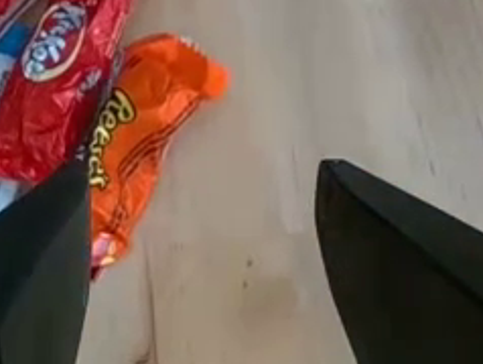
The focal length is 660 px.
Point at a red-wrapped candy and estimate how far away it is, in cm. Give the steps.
Pixel: (47, 106)
Edge pixels: (30, 42), (110, 76)
Size in pixels = √((110 - 30)² + (76 - 42)²) = 87 px
Actual size ≈ 2.8 cm
Distance = focal length · actual size / size in pixels = 660 · 2.8 / 87 = 21.2 cm
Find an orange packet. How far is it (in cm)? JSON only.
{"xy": [169, 78], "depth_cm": 20.5}
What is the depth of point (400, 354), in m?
0.079
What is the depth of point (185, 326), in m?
0.204
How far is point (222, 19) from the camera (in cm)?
23.3
